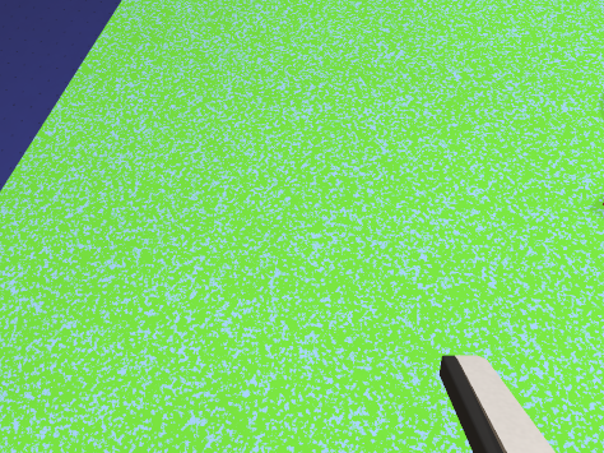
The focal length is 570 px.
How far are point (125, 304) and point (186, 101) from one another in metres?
0.085

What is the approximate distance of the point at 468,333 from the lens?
154mm

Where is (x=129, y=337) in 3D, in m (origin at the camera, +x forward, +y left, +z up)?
(0.158, 0.048, -0.031)

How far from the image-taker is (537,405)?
0.143 metres

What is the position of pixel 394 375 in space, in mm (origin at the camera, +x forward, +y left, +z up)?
(148, -24, -39)

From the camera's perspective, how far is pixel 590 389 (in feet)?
0.474

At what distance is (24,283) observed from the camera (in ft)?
0.555

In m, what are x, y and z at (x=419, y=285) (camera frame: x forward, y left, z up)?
(0.163, -0.033, -0.017)

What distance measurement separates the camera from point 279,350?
15.4 centimetres

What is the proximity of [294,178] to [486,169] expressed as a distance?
0.062 meters

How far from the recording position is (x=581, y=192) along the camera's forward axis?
0.179m

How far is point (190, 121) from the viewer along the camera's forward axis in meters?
0.205

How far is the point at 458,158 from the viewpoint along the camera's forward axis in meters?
0.189

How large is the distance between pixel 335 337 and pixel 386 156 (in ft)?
0.220

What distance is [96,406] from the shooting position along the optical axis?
14.7 cm
